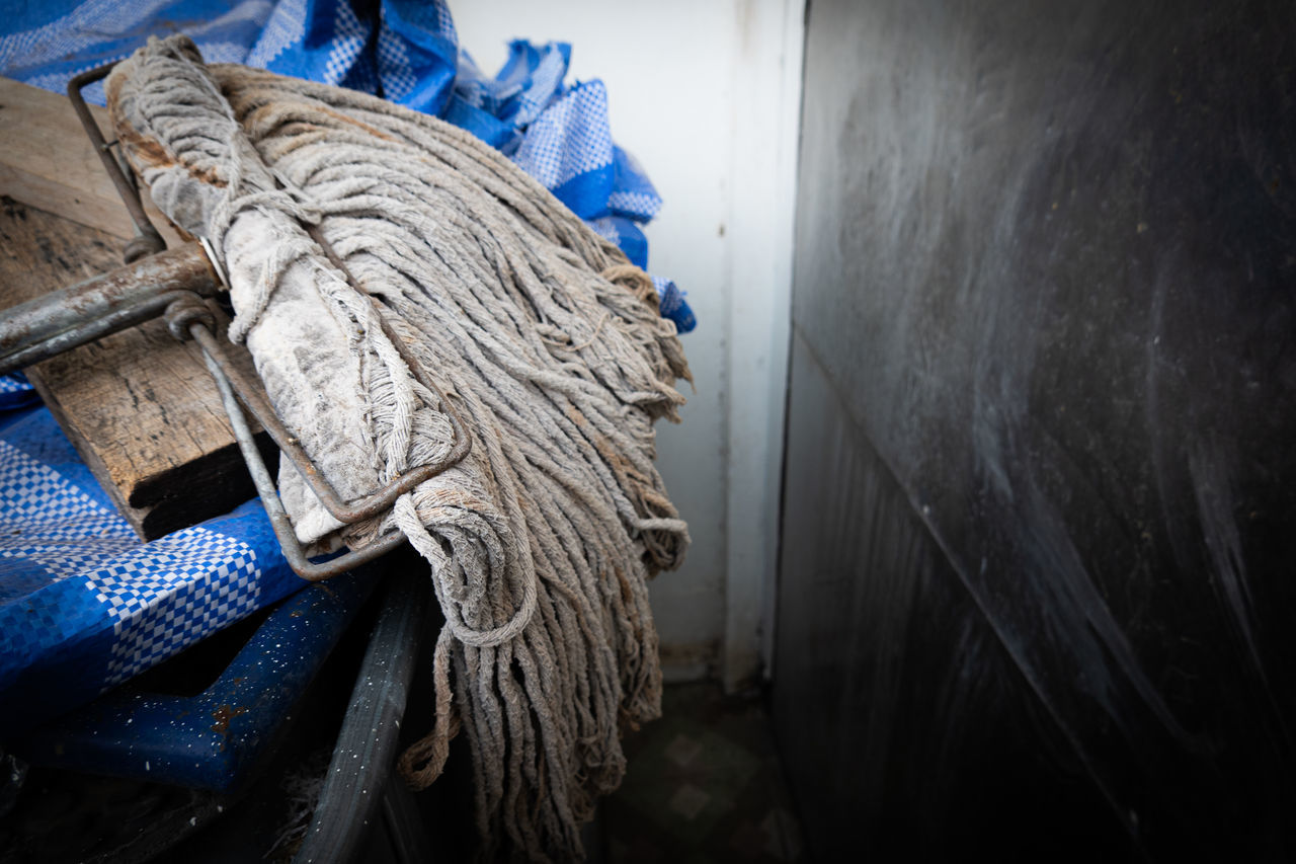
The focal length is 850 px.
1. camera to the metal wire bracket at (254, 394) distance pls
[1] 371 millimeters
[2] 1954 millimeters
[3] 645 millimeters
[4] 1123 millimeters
1
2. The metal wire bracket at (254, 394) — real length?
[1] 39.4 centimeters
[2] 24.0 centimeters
2
